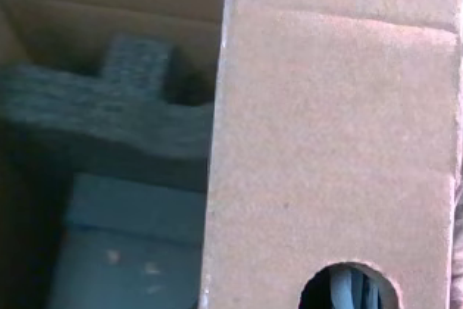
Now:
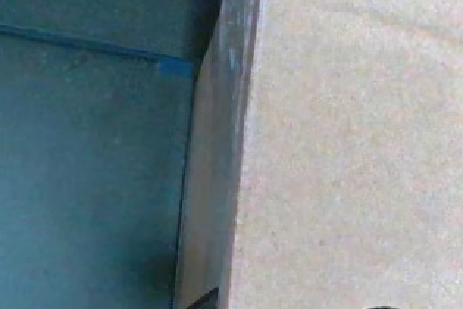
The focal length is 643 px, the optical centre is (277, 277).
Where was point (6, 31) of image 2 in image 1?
[181, 241]
